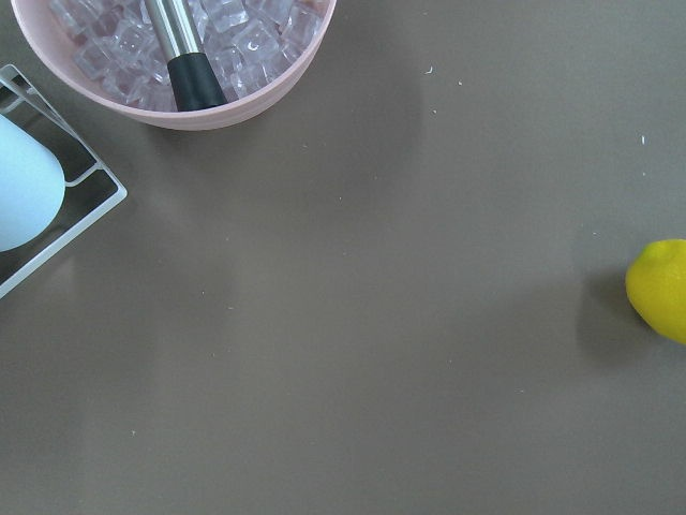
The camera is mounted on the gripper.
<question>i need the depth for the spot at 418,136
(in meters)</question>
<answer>0.395</answer>
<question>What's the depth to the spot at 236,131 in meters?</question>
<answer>0.386</answer>
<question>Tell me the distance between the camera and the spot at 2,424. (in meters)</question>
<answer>0.353</answer>
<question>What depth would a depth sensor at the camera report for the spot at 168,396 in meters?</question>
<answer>0.362</answer>
